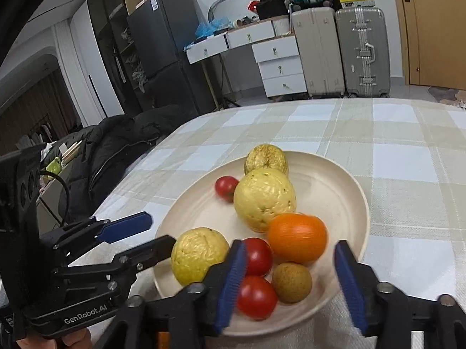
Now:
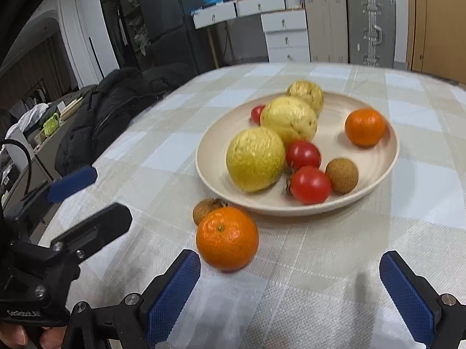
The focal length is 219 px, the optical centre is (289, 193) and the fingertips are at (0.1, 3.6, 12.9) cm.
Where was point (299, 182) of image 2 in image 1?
[242, 295]
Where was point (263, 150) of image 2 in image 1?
[198, 263]
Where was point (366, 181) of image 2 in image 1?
[325, 282]
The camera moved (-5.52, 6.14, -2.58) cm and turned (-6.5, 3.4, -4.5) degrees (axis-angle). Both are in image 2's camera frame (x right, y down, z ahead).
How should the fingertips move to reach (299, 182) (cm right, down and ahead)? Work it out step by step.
Same point in image 1: (242, 295)
Lens distortion: too large to triangulate
Depth by eye: about 16.5 cm
Right of the camera = (x - centre x) * depth / focal length = (299 - 289) * 16.5 / 219 = 0.8 cm
Down from the camera = (y - centre y) * depth / focal length = (182 - 193) * 16.5 / 219 = -0.8 cm
Offset = (right, down, depth) - fingertips = (0.8, -0.8, 16.5) - (0.1, 3.6, 12.9) = (0.7, -4.4, 3.6) cm
Between the fingers? no
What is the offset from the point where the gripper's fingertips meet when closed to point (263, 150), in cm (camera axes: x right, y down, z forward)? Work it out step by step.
Same point in image 1: (198, 263)
Lens distortion: too large to triangulate
Depth by eye: about 16.7 cm
Right of the camera: about -2.1 cm
Down from the camera: about -3.4 cm
Offset = (right, down, depth) - fingertips = (-2.1, -3.4, 16.7) - (0.1, 3.6, 12.9) = (-2.2, -7.0, 3.8) cm
Between the fingers? no
